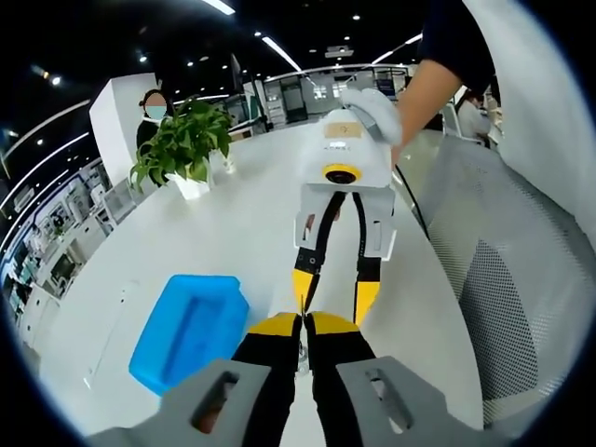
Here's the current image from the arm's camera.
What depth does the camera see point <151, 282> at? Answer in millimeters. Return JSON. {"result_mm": 306}
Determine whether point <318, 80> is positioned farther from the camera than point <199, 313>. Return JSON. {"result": true}
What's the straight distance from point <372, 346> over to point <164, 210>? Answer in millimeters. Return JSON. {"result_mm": 775}
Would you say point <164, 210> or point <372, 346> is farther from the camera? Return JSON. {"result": "point <164, 210>"}
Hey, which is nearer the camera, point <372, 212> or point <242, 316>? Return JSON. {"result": "point <372, 212>"}
